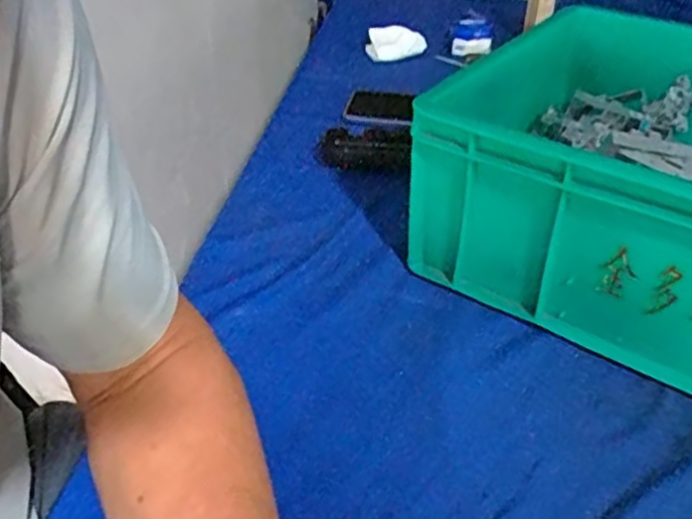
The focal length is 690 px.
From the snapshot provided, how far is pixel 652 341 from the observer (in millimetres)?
461

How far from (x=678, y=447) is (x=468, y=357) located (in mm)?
145

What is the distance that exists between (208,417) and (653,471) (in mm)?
266

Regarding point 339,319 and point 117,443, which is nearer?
point 117,443

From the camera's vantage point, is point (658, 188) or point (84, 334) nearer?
point (84, 334)

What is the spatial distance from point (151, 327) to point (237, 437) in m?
0.071

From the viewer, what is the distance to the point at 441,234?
20.47 inches

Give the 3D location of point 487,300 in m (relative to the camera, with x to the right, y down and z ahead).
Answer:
(0.107, 0.031, 0.521)

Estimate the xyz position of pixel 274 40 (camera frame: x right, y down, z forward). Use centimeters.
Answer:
(-14.8, -45.5, 143.9)

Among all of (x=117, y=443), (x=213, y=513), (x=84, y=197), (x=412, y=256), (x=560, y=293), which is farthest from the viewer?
(x=412, y=256)

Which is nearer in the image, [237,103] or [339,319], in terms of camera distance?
[339,319]

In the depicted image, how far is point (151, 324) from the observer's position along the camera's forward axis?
1.154 ft

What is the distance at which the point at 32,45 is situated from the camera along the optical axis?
0.229 metres

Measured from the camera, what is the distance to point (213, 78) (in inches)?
52.55

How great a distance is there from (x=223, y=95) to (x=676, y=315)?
1.084 m

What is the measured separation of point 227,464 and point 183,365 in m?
0.061

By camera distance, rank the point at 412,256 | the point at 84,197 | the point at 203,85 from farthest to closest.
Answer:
the point at 203,85 → the point at 412,256 → the point at 84,197

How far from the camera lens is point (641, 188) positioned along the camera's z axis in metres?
0.402

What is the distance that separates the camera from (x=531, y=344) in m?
0.500

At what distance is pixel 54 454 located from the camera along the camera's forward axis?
0.494 metres

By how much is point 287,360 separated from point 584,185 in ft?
0.859

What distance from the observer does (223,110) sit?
1.359m

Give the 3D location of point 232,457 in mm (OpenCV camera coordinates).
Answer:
(-57, 98, 344)
